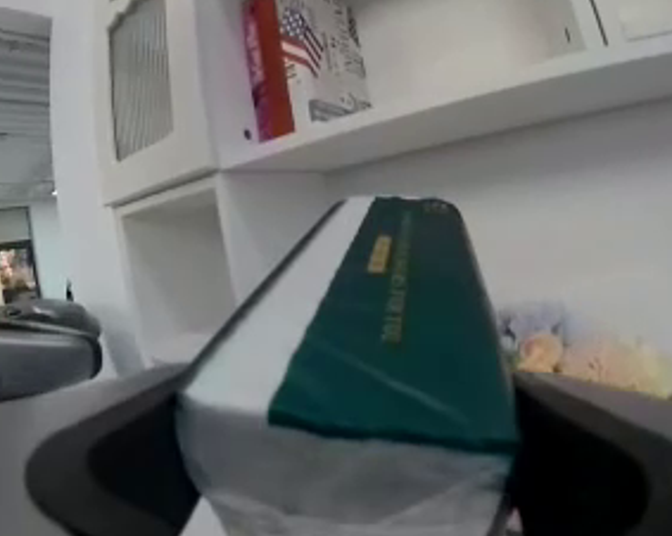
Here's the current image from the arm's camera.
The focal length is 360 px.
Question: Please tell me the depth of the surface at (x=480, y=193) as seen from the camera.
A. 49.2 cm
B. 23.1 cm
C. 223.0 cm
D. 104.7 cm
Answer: A.

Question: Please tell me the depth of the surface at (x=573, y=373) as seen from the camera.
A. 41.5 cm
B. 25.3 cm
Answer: B.

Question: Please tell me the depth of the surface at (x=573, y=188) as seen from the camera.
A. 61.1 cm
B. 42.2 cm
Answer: B.

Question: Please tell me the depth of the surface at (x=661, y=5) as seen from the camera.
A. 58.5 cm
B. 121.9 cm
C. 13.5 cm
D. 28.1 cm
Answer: D.

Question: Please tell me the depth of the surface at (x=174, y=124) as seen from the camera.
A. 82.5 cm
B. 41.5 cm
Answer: B.

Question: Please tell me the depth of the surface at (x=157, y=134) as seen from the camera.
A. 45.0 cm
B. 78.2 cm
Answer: A.

